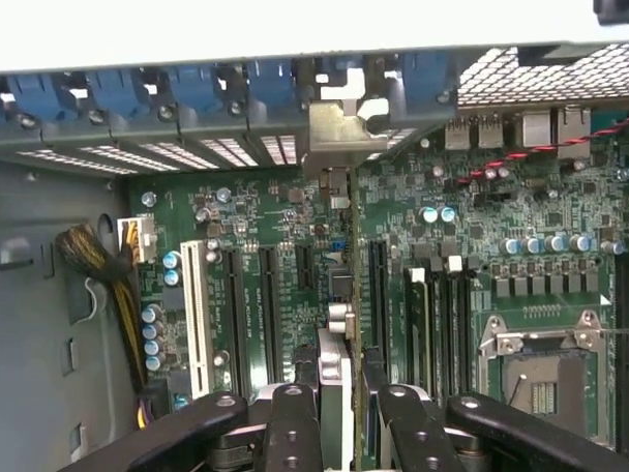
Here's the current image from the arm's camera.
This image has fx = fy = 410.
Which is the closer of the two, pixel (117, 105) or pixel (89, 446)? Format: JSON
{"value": "pixel (117, 105)"}
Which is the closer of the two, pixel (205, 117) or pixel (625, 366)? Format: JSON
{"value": "pixel (205, 117)"}
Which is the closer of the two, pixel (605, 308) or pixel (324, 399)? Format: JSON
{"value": "pixel (324, 399)"}
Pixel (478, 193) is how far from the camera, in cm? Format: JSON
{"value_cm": 22.9}
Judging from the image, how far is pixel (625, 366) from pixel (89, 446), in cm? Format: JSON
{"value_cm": 28.9}
